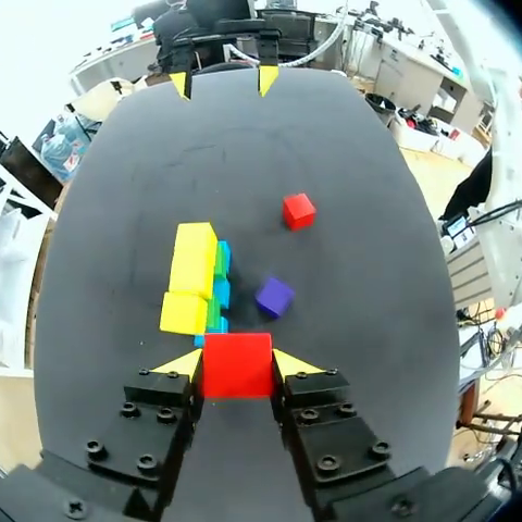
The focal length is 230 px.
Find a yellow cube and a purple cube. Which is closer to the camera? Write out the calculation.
Yellow cube: at (184, 312), depth ≈ 17.2 cm
Purple cube: at (275, 296), depth ≈ 23.0 cm
Compare the depths: 17.2 < 23.0
Closer: yellow cube
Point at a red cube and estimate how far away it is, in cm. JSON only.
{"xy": [237, 359], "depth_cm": 9.6}
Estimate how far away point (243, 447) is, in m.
0.201
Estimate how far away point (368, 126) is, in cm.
34.9
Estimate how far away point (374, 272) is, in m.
0.254
